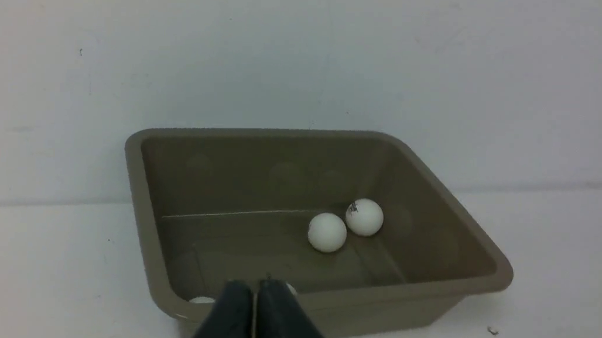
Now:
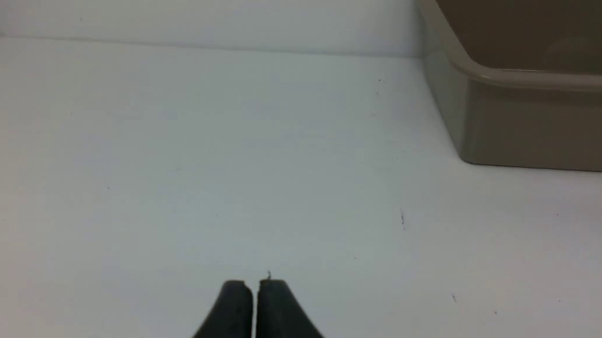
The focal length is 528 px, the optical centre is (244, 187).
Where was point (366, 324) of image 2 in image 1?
out of view
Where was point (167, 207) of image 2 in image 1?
out of view
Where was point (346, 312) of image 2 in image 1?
out of view
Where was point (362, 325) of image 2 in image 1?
out of view
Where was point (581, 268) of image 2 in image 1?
out of view
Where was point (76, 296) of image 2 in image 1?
out of view
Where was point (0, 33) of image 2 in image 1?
out of view
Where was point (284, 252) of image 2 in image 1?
out of view
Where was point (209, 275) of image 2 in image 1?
out of view
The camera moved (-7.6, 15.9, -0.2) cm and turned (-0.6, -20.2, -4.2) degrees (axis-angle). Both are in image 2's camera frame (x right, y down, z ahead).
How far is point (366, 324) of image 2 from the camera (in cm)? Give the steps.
In image 1: out of view, so can't triangulate
Depth by eye ≈ 29.4 cm
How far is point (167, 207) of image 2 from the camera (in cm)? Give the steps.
In image 1: out of view, so can't triangulate
Depth by eye ≈ 36.2 cm
